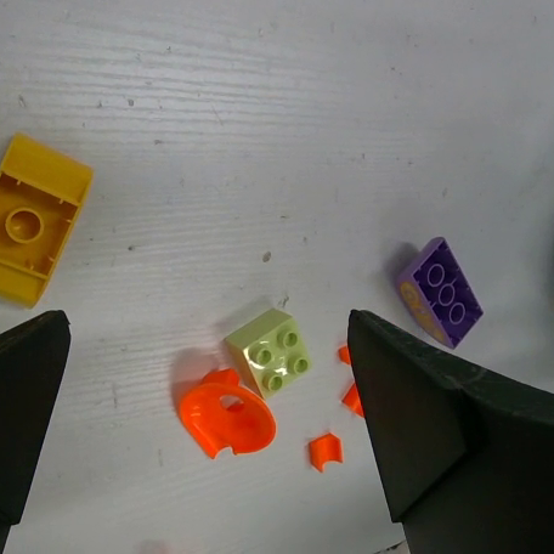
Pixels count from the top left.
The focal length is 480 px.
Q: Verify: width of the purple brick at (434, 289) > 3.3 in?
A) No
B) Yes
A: A
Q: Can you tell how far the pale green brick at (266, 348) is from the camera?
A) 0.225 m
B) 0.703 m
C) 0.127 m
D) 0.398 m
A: A
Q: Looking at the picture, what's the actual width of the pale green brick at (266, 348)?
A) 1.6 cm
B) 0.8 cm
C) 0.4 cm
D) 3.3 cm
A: D
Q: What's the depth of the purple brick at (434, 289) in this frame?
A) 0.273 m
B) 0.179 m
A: A
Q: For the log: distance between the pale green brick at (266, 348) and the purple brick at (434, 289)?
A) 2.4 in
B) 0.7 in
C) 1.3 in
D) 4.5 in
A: D
